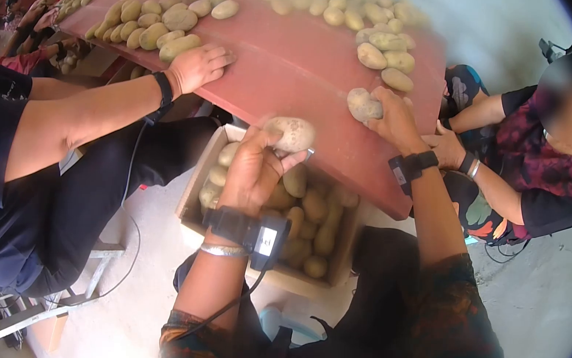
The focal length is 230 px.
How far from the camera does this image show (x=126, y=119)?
0.286m

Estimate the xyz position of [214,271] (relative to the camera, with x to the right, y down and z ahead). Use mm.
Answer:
(-82, 107, 237)

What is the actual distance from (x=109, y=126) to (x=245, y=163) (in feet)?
0.740

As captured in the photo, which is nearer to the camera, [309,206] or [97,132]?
[97,132]

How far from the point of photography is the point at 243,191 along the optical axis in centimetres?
26.4

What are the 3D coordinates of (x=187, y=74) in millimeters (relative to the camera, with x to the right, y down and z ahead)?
(-185, -202, 366)

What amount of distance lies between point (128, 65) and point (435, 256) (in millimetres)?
1023

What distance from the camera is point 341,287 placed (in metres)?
0.565

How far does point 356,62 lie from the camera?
1.526 ft

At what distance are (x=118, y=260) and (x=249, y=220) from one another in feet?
2.454

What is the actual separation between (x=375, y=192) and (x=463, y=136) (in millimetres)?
588

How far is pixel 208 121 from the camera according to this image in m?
0.694

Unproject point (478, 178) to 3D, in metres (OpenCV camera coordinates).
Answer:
(0.455, -0.008, 0.386)

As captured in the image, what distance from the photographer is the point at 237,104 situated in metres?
0.404

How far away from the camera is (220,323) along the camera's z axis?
0.738 feet

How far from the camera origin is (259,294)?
2.244 feet

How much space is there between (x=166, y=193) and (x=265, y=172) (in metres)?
0.615

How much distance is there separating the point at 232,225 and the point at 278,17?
1.777 ft

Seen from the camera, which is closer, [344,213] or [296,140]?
[296,140]

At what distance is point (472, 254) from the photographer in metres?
0.798

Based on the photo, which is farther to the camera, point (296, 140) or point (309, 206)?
point (309, 206)
